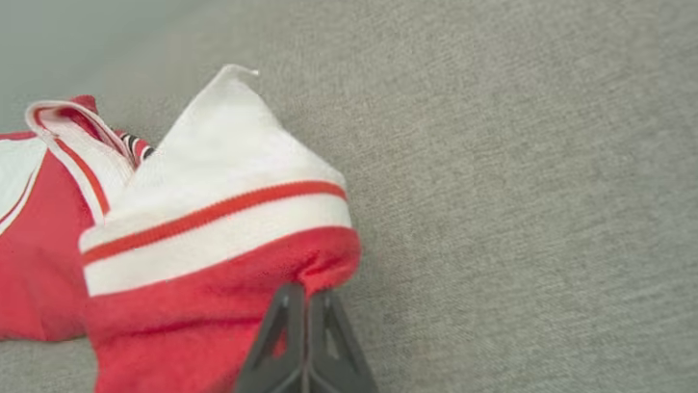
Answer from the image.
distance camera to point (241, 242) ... 0.124 meters
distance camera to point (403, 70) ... 0.210 meters
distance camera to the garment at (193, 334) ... 0.125 meters
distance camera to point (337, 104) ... 0.215 meters
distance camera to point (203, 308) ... 0.122 meters
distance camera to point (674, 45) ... 0.168 meters
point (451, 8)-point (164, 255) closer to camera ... point (164, 255)
